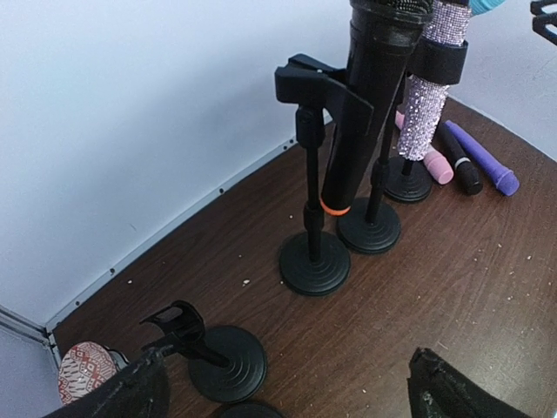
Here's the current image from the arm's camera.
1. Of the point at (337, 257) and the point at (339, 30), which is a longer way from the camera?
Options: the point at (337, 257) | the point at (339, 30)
the point at (339, 30)
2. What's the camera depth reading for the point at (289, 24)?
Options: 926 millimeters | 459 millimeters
459 millimeters
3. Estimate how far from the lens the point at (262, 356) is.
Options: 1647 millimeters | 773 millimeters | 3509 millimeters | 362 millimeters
362 millimeters
